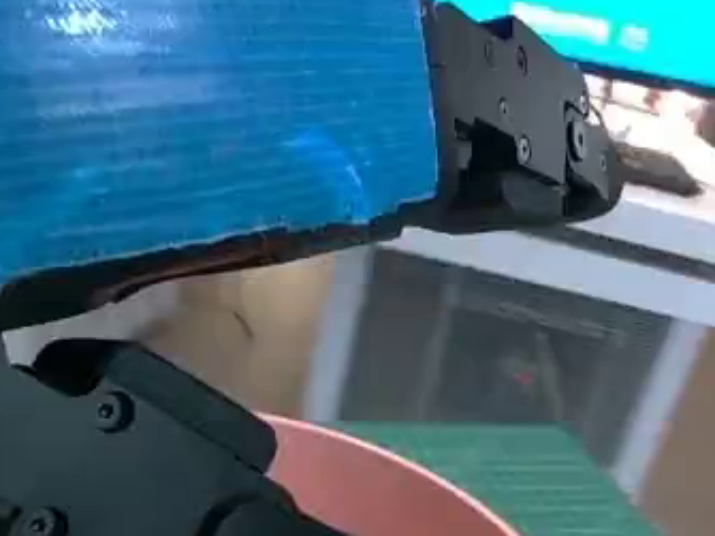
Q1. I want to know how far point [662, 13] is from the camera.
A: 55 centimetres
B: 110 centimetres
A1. B

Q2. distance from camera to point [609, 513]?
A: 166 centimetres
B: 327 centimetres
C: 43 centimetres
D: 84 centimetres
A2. C

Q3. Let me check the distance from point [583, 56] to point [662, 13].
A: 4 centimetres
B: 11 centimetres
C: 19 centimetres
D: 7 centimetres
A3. B

